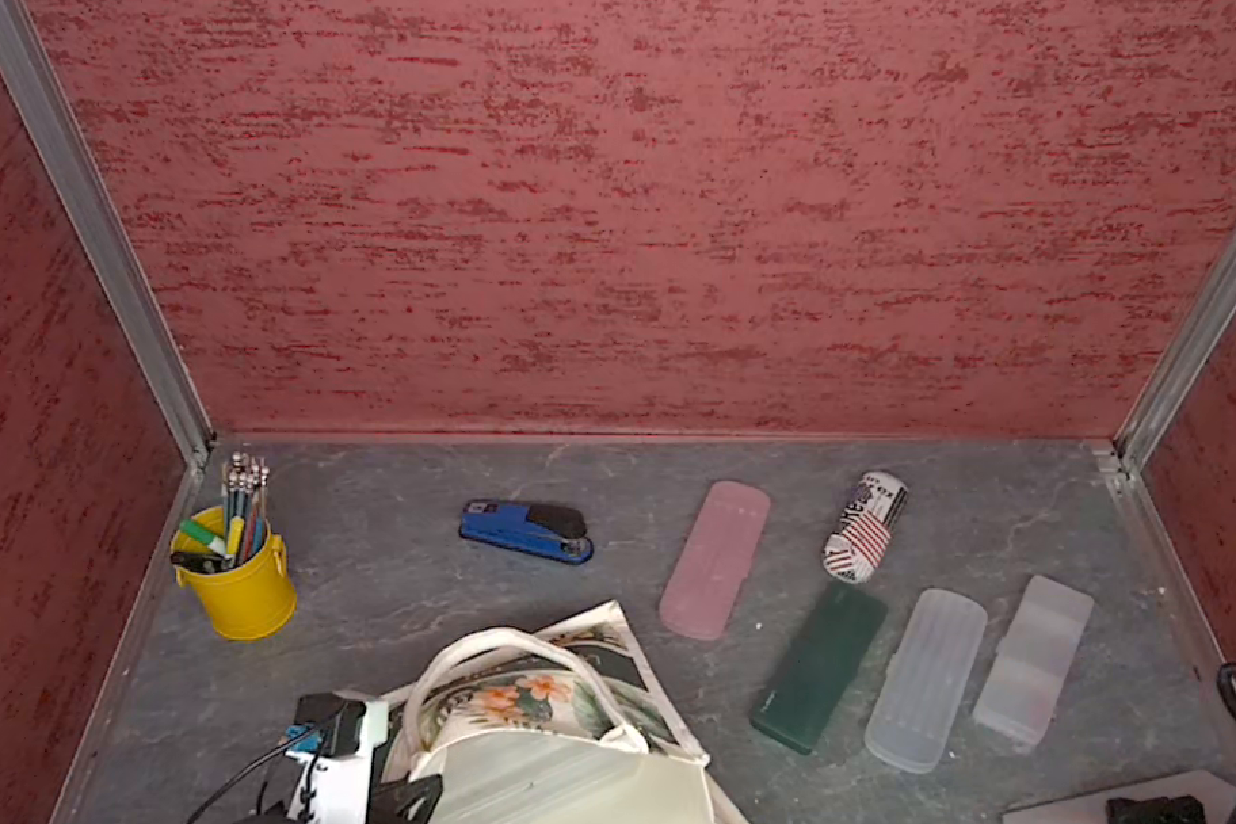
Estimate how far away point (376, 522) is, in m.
1.151
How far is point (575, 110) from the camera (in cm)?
92.5
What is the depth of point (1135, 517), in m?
1.209
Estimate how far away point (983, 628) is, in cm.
105.0
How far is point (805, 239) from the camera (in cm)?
103.1
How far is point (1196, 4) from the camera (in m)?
0.859
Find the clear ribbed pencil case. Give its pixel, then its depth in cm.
(929, 672), 101.7 cm
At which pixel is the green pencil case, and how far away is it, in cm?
(823, 663), 103.3 cm
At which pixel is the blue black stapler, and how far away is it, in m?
(536, 526), 1.099 m
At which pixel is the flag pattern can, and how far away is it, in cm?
(851, 550), 108.8 cm
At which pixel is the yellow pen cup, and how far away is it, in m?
(228, 549), 0.987 m
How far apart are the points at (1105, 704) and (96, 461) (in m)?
1.091
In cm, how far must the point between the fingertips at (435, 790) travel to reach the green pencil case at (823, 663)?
49.9
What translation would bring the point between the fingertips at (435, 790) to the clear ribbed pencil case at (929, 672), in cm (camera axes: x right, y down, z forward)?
44.5, -3.1, 34.8
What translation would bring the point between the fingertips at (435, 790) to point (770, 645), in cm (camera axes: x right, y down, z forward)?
28.5, -5.6, 37.8
